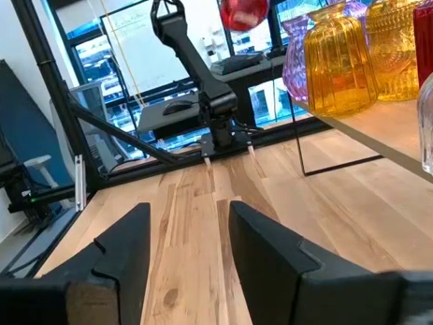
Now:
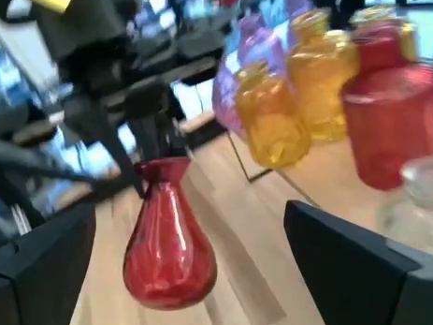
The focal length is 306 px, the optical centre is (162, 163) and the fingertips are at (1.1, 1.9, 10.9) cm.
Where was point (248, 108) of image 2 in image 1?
[314, 47]
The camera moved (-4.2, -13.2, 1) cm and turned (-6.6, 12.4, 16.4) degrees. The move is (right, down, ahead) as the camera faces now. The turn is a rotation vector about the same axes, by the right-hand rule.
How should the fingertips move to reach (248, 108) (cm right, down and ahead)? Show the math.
Match in image 1: (314, 47)
Lens distortion: small
Without the rotation = (314, 47) rotated by (6.6, -12.4, -16.4) degrees = (203, -15)
Parallax in y = -15 − 108 = -123 px
Pixels from centre = -15 − 163 = -178 px
Depth = (focal length × move down − pixels from centre × move ahead) / parallax = (306 × (-13.2) − (-178) × 1) / (-123) = (-4039.2 − (-178)) / (-123) = -3861.2 / (-123) = 31.4 cm
Right of the camera = (x − centre x) × depth / focal length = (248 − 162) × 31.4 / 306 = 8.8 cm
Down from the camera = (y − centre y) × depth / focal length = (108 − 163) × 31.4 / 306 = -5.6 cm
From the fingertips = (right, down, depth) − fingertips = (8.8, -5.6, 31.4) − (1.1, 1.9, 10.9) = (7.7, -7.5, 20.5) cm
Is that point where the fingertips would close? no
